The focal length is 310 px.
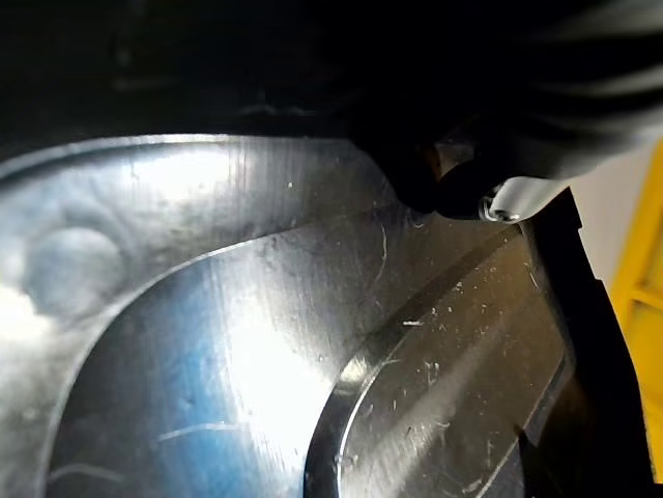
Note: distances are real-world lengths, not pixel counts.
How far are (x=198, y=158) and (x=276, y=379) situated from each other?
54mm

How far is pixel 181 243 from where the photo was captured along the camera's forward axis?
0.067m

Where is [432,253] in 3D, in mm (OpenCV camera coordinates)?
(33, -1, 113)

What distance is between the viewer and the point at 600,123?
5.1 centimetres

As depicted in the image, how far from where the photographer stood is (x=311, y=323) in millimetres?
85

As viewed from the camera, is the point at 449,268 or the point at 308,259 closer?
the point at 308,259

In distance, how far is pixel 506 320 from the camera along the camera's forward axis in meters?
0.139

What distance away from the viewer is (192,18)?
1.94 inches

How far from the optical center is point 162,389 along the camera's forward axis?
63mm

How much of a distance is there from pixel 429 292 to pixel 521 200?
0.044 m

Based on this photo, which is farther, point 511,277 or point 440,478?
point 511,277

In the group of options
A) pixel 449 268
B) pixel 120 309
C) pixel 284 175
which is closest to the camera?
pixel 120 309

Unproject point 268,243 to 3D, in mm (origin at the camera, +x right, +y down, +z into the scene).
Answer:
(-19, -3, 80)

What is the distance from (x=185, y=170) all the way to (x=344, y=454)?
83 millimetres

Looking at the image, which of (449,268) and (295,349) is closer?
(295,349)

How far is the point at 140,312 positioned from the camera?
62 mm

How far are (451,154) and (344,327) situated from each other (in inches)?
2.69

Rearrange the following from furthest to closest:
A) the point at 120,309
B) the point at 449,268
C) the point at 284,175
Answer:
1. the point at 449,268
2. the point at 284,175
3. the point at 120,309

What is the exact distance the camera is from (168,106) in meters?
0.061

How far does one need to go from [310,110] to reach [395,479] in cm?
11.0

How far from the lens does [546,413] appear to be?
5.85 inches

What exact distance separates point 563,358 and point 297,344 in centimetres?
15.7

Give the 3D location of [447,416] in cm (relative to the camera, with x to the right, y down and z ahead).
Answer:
(3.7, 5.6, 10.8)
